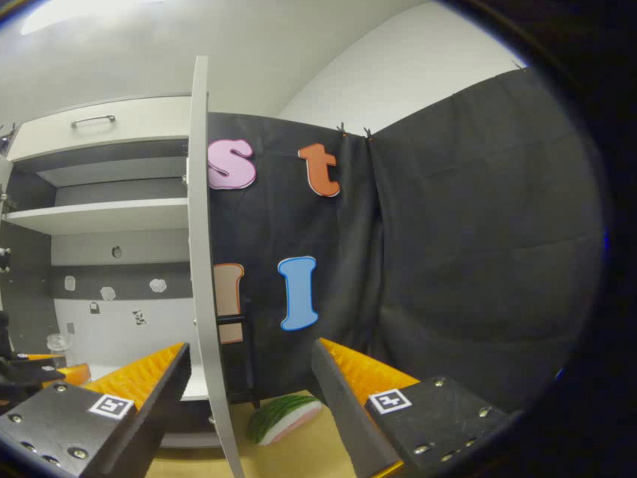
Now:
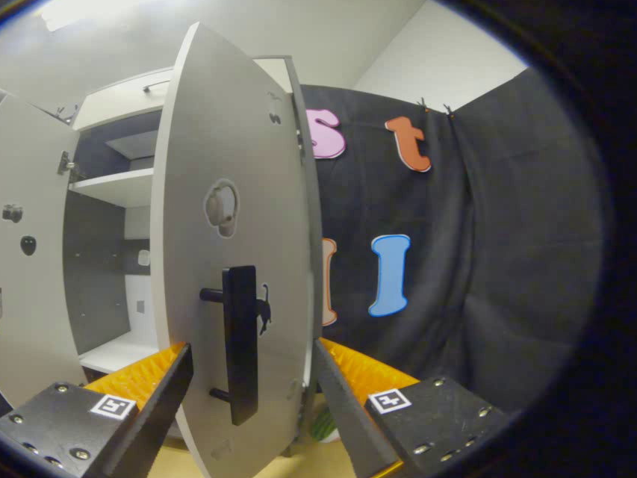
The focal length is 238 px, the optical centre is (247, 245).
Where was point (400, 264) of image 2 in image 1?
[307, 283]
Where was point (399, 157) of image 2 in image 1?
[307, 184]
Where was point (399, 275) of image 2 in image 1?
[307, 293]
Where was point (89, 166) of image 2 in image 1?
[20, 197]
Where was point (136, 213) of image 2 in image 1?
[61, 241]
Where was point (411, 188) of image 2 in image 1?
[318, 212]
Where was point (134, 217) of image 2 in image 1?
[59, 245]
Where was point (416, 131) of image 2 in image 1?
[328, 157]
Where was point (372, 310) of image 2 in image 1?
[284, 325]
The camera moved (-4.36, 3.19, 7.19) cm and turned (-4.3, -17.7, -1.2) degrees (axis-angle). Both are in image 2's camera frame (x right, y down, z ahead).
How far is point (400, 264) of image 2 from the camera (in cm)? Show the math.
Same point in image 1: (307, 283)
Lens distortion: too large to triangulate
Depth ≈ 68.6 cm
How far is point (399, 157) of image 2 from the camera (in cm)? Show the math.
Same point in image 1: (307, 184)
Lens distortion: too large to triangulate
Depth ≈ 67.3 cm
